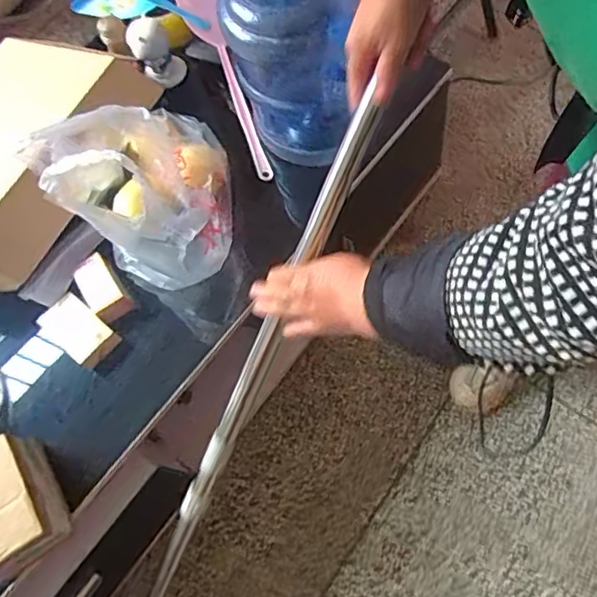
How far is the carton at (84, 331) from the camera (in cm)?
78.1
